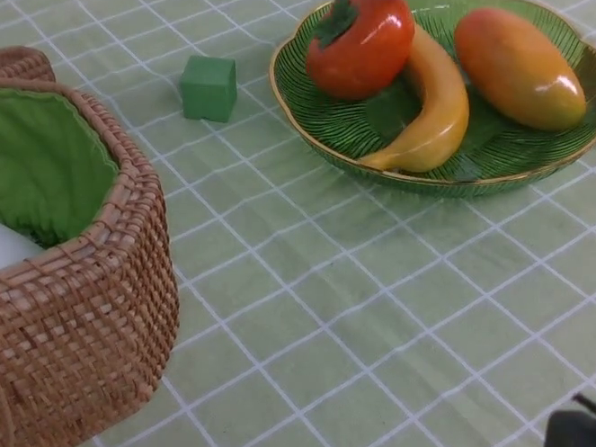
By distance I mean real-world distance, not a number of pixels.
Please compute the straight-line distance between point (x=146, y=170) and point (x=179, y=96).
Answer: 27.8 cm
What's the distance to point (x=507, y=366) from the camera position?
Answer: 47.3 cm
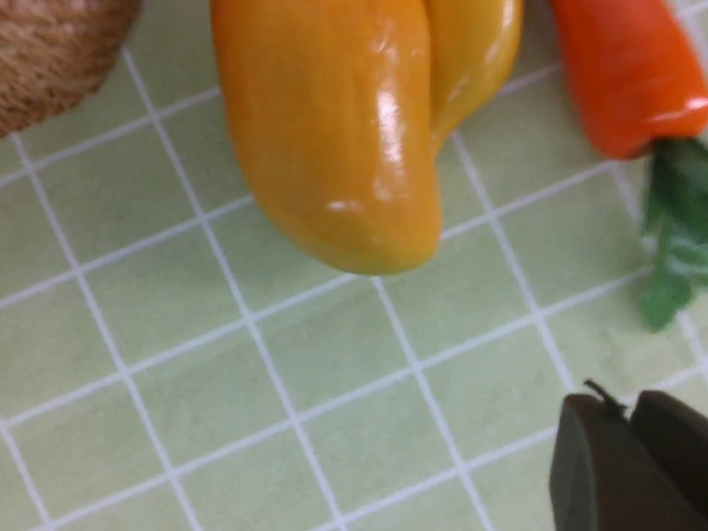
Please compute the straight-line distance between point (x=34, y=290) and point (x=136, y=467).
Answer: 7.1 cm
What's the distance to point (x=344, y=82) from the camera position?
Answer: 17.3 cm
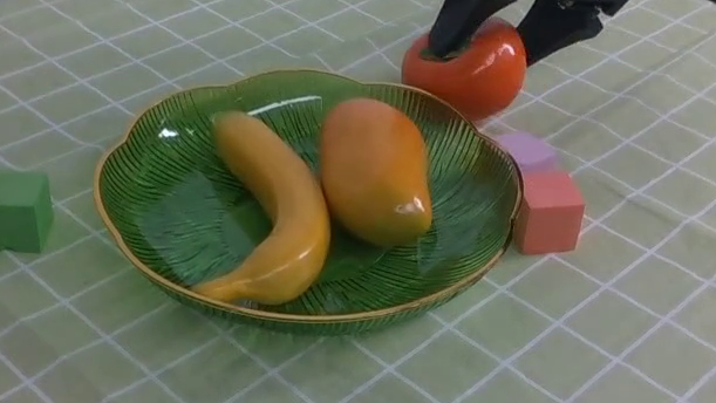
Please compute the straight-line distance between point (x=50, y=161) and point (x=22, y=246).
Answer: 10.8 cm
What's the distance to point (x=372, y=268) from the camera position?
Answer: 62.9 cm
